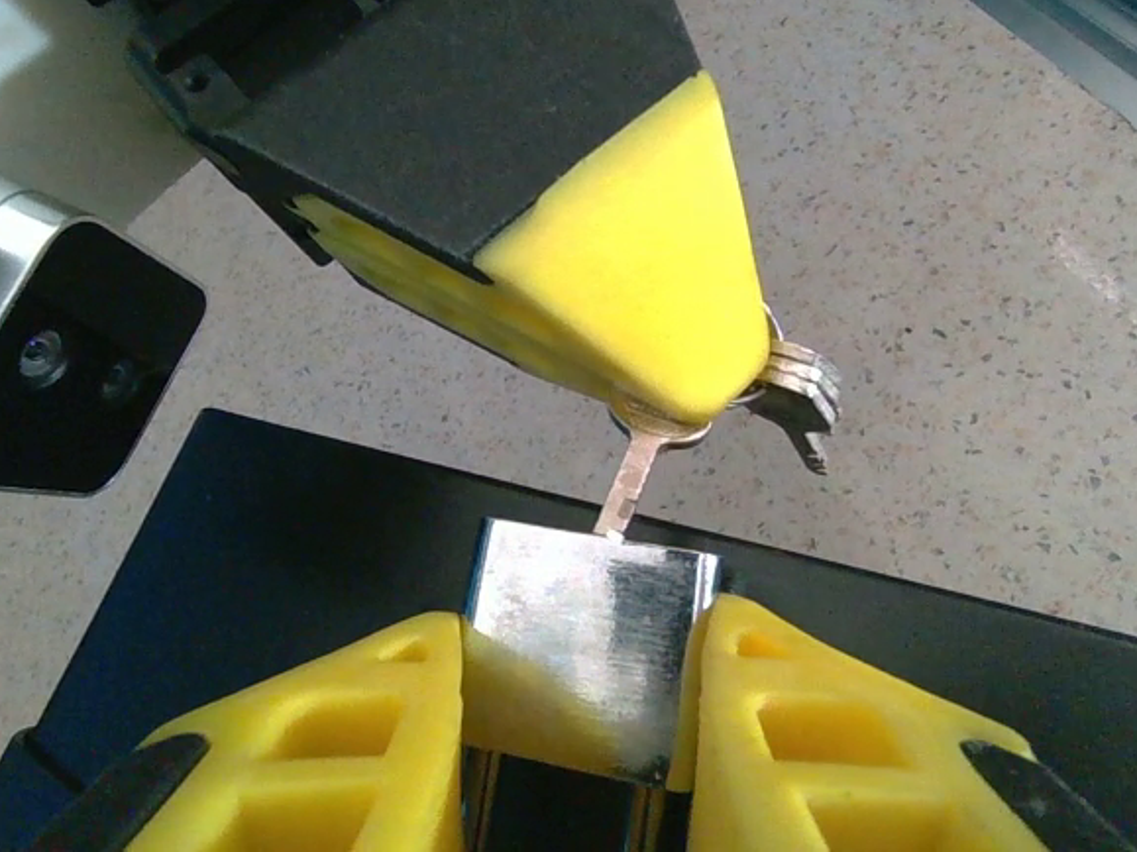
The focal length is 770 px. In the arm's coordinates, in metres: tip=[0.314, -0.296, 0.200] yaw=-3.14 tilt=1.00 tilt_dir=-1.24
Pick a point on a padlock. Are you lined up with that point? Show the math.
Padlock: at (597, 617)
Going straight down, the gripper lands at: (577, 660)
Error right in the picture ≈ 0.006 m
Error up in the picture ≈ 0.004 m
Picture right, in the arm's axes = (cos(yaw), sin(yaw)) = (cos(-3.14), sin(-3.14)) = (-1.000, -0.002)
Picture up, in the arm's axes = (-sin(yaw), cos(yaw)) = (0.002, -1.000)
Move = error right · picture right + error up · picture up = 0.006 · (-1.000, -0.002) + 0.004 · (0.002, -1.000) = (-0.006, -0.004) m
New position = tip + move = (0.314, -0.296) + (-0.006, -0.004) = (0.308, -0.300) m
Length of the move = √((-0.006)² + (-0.004)²) = 0.007 m
Lined up (within 0.02 m)? 0.007 < 0.02, so yes
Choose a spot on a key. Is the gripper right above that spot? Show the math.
Key: at (629, 483)
Going straight down, the gripper lands at: (577, 660)
Error right in the picture ≈ 0.008 m
Error up in the picture ≈ 0.021 m
Picture right, in the arm's axes = (cos(yaw), sin(yaw)) = (cos(-3.14), sin(-3.14)) = (-1.000, -0.002)
Picture up, in the arm's axes = (-sin(yaw), cos(yaw)) = (0.002, -1.000)
Move = error right · picture right + error up · picture up = 0.008 · (-1.000, -0.002) + 0.021 · (0.002, -1.000) = (-0.008, -0.021) m
New position = tip + move = (0.314, -0.296) + (-0.008, -0.021) = (0.306, -0.317) m
Length of the move = √((-0.008)² + (-0.021)²) = 0.022 m
Lined up (within 0.02 m)? 0.022 ≥ 0.02, so no
